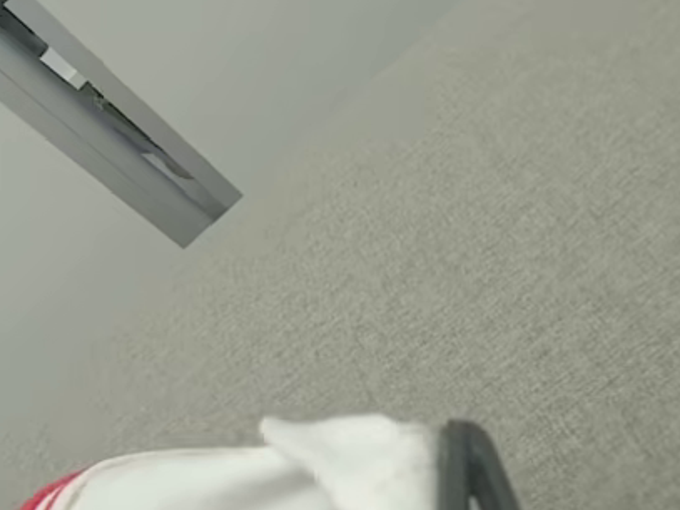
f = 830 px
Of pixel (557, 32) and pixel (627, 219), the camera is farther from pixel (557, 32).
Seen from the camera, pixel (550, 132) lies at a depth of 23.6 cm.
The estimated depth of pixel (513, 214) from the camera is 22.0 cm.
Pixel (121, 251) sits 69.8 cm from the camera.
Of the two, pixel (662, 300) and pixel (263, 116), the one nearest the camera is pixel (662, 300).
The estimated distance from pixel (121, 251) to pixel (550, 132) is 52.0 cm.
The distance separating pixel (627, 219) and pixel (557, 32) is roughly 10.7 cm.
